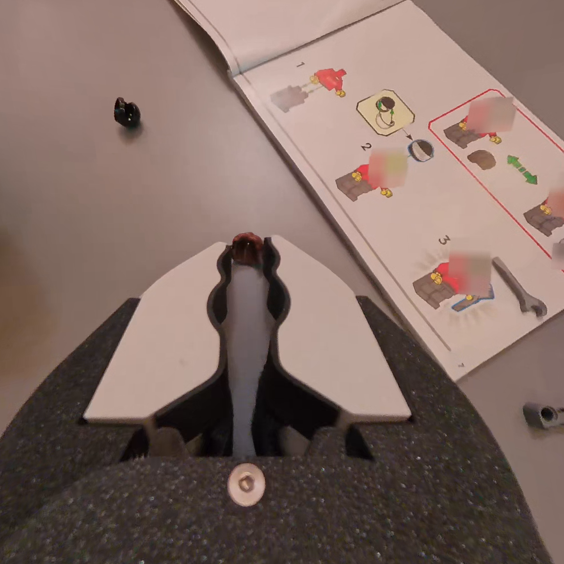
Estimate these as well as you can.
Between the spot at (128, 107) and the spot at (536, 101), the one that comes first in depth is the spot at (128, 107).
Between the spot at (86, 272) and the spot at (534, 180), the one that comes first in depth is the spot at (86, 272).
Measured in 3D, the distance from the spot at (128, 107) to the spot at (86, 272) is 9.1 centimetres.
